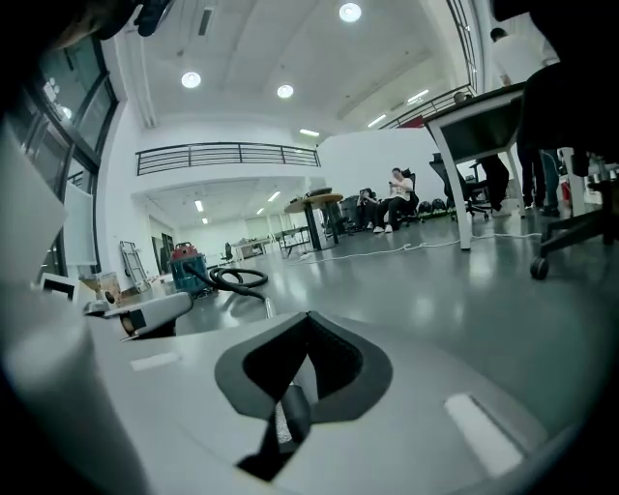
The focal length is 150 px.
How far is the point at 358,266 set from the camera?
92.6cm

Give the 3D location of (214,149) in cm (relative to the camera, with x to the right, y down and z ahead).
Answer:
(-271.8, -261.4, 326.4)

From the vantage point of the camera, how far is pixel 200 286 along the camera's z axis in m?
0.944

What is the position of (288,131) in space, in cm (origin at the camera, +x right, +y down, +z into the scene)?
(-88.3, -441.1, 500.6)

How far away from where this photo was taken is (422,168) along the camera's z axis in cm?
274.5

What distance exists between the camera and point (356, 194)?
413.6cm

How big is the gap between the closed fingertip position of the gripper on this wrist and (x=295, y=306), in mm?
542

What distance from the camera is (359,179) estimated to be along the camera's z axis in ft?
13.069

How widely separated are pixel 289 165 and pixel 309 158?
1210 millimetres

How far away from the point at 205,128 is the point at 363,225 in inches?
219.85

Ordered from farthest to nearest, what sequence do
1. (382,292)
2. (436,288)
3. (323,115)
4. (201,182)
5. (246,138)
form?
(323,115) > (246,138) > (201,182) > (382,292) > (436,288)

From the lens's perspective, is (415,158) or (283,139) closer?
(415,158)

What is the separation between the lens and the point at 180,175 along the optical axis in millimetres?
2739

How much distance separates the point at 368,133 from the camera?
3.454 meters

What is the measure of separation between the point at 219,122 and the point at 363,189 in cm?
500.5

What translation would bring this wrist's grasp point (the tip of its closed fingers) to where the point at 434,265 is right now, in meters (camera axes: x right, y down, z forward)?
(0.602, 0.059, 0.467)

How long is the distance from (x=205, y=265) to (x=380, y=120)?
9.491m

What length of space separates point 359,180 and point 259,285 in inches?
161.01

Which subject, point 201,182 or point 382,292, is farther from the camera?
point 201,182

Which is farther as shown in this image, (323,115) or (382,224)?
(323,115)

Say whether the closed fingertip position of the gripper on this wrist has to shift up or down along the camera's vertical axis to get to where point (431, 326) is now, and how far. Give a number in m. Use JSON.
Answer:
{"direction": "down", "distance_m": 0.159}

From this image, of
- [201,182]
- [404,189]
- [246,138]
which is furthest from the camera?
[246,138]

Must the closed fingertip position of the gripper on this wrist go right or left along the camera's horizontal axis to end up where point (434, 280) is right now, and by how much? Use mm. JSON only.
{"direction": "right", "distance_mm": 487}

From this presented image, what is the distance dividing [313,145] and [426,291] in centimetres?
819.2

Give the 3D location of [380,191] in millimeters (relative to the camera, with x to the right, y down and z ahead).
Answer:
(1859, -1339, 3568)

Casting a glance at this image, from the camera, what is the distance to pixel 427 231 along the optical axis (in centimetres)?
141.0

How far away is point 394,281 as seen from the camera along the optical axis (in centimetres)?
57.8
